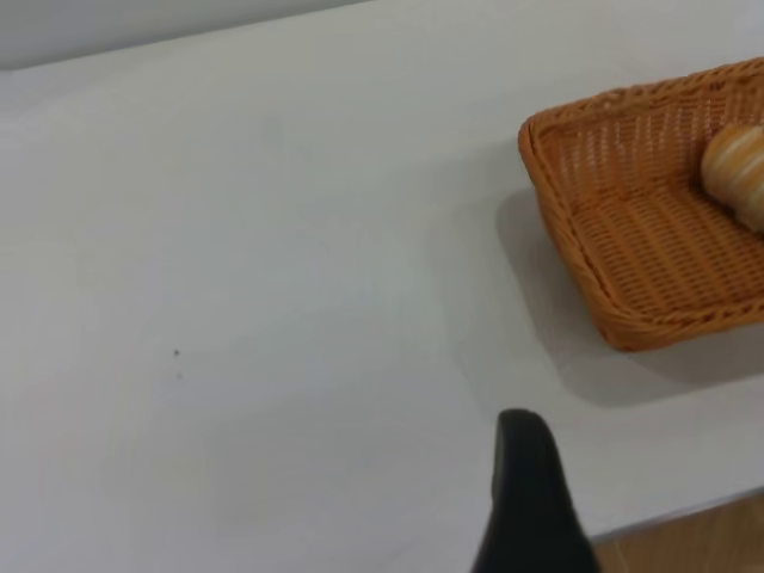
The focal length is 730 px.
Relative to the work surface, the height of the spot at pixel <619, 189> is 0.7 in.
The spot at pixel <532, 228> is 0.0 in above the work surface.
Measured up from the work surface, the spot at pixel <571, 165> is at 1.8 in.
